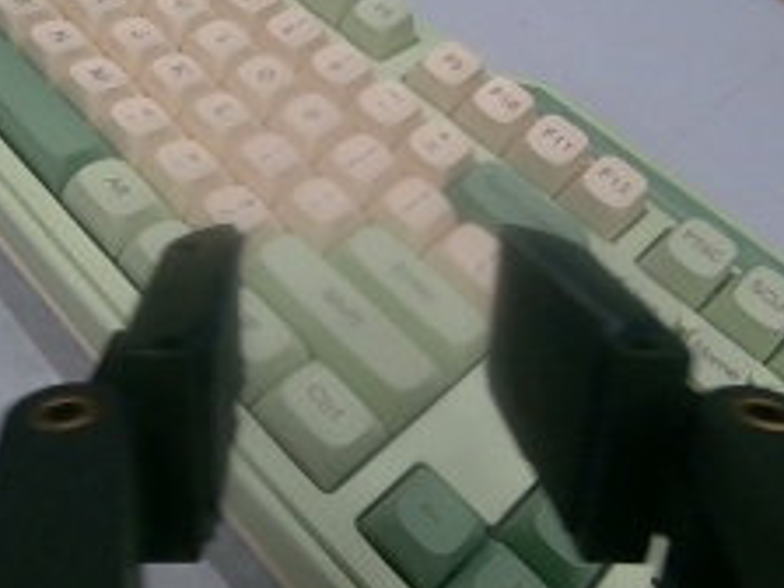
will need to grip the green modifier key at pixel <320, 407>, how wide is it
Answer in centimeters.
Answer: Around 2 cm, I'd say.
